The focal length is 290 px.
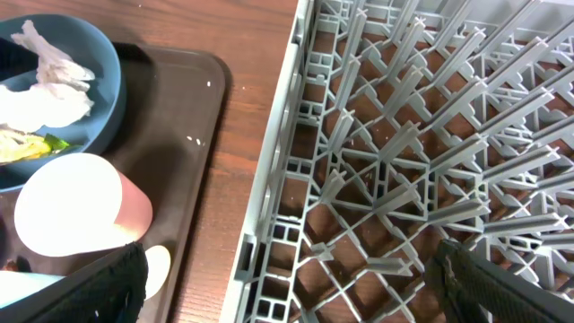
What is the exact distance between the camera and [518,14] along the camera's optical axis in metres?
0.299

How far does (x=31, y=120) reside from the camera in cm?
29.3

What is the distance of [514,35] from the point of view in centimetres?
35.7

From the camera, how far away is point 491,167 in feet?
0.985

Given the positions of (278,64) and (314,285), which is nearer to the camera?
(314,285)

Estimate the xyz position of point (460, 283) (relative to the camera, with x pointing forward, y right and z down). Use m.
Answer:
(0.078, 0.048, 0.033)

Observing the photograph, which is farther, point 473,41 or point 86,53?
point 86,53

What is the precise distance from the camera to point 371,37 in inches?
14.23

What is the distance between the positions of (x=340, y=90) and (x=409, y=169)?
0.108m

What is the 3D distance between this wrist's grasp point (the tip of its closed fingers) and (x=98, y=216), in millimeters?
175

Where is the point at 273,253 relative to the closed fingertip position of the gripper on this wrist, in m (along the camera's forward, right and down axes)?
(0.182, -0.010, 0.054)

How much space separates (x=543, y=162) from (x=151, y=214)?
1.143ft

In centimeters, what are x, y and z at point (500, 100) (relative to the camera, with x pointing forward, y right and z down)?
(32.2, 24.1, -6.6)

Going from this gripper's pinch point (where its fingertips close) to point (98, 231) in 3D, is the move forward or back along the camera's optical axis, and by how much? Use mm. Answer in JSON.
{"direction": "forward", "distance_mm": 111}

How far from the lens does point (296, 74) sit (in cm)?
26.5

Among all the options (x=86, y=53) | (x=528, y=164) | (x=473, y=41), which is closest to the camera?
(x=528, y=164)

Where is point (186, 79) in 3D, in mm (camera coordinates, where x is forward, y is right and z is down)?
(346, -117, -96)

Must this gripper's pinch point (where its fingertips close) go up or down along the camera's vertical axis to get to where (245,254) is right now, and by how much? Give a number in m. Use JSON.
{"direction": "down", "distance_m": 0.029}

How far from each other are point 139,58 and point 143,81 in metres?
0.032

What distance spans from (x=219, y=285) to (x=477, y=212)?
0.227 meters

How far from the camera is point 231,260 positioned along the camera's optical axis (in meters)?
0.281

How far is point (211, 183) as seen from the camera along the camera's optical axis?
1.007 ft

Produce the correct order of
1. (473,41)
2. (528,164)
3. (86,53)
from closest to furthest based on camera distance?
(528,164) < (473,41) < (86,53)

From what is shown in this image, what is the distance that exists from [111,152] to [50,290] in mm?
291

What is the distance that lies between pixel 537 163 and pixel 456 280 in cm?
22.3

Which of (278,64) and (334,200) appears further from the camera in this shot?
(278,64)

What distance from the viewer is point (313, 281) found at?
275 mm
